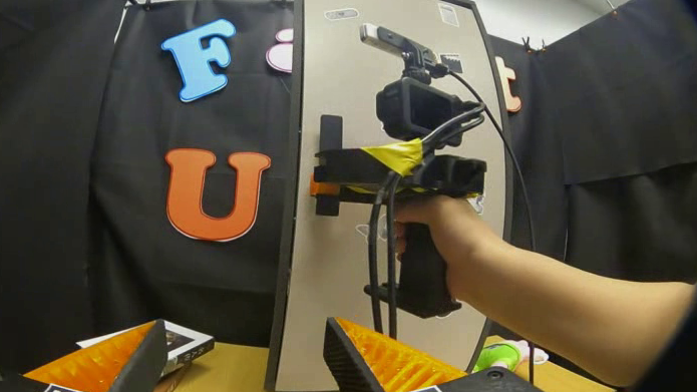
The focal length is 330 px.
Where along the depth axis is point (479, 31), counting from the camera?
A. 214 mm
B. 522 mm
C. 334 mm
B.
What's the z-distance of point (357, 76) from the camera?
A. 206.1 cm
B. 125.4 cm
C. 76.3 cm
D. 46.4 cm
D.
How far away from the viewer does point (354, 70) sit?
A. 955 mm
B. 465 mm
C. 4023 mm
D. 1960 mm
B.
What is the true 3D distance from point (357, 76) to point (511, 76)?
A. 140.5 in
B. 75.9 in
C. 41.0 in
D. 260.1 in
C.
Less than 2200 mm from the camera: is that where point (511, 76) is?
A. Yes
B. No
A.
